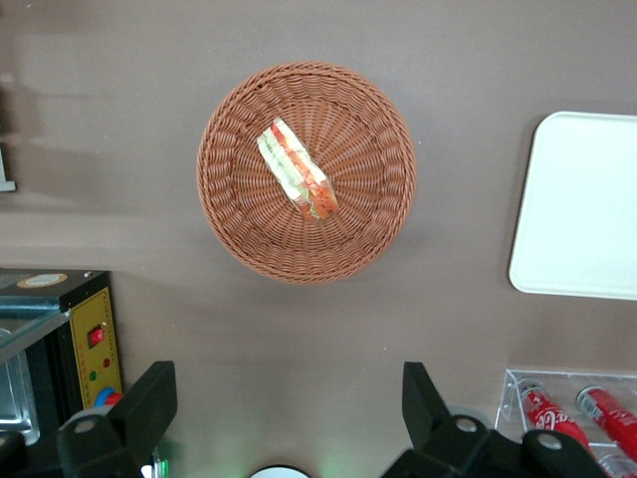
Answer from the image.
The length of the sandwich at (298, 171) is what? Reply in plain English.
Estimated 14.5 cm.
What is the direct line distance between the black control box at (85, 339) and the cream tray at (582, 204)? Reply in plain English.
Best guess: 74.9 cm.
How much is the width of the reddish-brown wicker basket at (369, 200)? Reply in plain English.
Maybe 29.0 cm.
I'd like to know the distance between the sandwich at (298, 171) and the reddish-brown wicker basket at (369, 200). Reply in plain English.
14.6 cm or so.
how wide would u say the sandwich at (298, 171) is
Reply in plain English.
I'd put it at 4.7 cm.
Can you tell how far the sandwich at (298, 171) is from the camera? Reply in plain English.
The camera is 45.8 cm from the sandwich at (298, 171).
